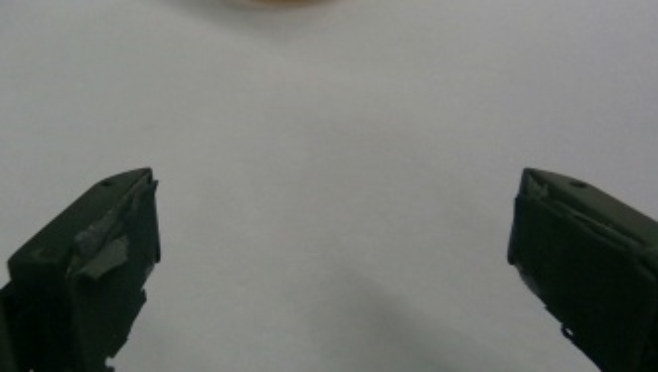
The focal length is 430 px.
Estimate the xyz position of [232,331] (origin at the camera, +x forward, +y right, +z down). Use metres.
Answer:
(0.136, -0.031, 0.046)

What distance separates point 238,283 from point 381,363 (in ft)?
0.17

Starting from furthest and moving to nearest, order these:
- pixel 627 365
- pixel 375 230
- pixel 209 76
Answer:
pixel 209 76, pixel 375 230, pixel 627 365

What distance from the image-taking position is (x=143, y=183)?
8.6 centimetres

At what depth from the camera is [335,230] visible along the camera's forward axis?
157mm

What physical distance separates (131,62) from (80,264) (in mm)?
168

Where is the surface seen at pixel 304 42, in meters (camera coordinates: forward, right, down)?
(0.213, -0.013, -0.072)

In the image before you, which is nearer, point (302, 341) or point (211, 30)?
point (302, 341)

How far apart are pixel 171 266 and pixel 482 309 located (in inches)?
4.11

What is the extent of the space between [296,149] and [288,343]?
7.6 cm

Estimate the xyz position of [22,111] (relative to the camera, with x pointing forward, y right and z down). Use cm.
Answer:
(18.3, -14.0, -3.4)

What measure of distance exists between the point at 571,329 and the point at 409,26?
177mm

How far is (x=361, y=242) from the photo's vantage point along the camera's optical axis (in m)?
0.15

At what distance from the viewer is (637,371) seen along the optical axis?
0.07m

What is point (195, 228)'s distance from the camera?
0.15 m

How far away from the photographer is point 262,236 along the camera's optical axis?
154 mm

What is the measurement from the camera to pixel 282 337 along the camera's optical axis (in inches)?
5.34

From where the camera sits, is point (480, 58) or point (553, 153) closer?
point (553, 153)

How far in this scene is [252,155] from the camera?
6.85 inches

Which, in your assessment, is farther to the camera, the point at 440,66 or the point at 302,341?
the point at 440,66

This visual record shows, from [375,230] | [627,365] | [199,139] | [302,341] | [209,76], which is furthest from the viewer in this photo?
[209,76]

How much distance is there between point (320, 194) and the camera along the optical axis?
0.17m

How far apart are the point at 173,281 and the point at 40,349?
0.08m
